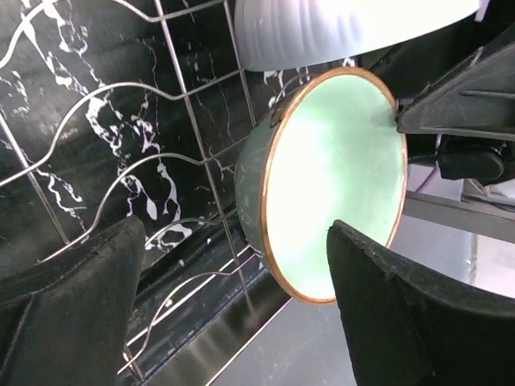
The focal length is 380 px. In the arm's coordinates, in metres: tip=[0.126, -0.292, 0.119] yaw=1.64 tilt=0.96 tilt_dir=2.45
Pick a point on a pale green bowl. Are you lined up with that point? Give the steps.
Pale green bowl: at (323, 159)
Spot straight below the gripper: (110, 177)
Gap right in the picture: about 0.094 m
Gap up in the picture: about 0.011 m
Picture right, in the arm's axes = (cos(yaw), sin(yaw)) = (cos(1.64), sin(1.64)) = (-0.069, 0.998)
Picture up, in the arm's axes = (-sin(yaw), cos(yaw)) = (-0.998, -0.069)
Move = gap right * picture right + gap up * picture up = 0.094 * (-0.069, 0.998) + 0.011 * (-0.998, -0.069) = (-0.017, 0.093) m
Goal = tip + move = (0.126, -0.292) + (-0.017, 0.093) = (0.109, -0.199) m
Length of the move = sqrt((-0.017)^2 + 0.093^2) = 0.095 m
Lined up (within 0.02 m)? 0.095 >= 0.02, so no
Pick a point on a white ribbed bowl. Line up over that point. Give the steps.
White ribbed bowl: at (323, 11)
Spot straight below the gripper: (110, 177)
Gap right in the picture: about 0.040 m
Gap up in the picture: about 0.081 m
Picture right, in the arm's axes = (cos(yaw), sin(yaw)) = (cos(1.64), sin(1.64)) = (-0.069, 0.998)
Picture up, in the arm's axes = (-sin(yaw), cos(yaw)) = (-0.998, -0.069)
Move = gap right * picture right + gap up * picture up = 0.040 * (-0.069, 0.998) + 0.081 * (-0.998, -0.069) = (-0.084, 0.034) m
Goal = tip + move = (0.126, -0.292) + (-0.084, 0.034) = (0.042, -0.258) m
Length of the move = sqrt((-0.084)^2 + 0.034^2) = 0.091 m
Lined up before moving (within 0.02 m)? 0.091 >= 0.02, so no
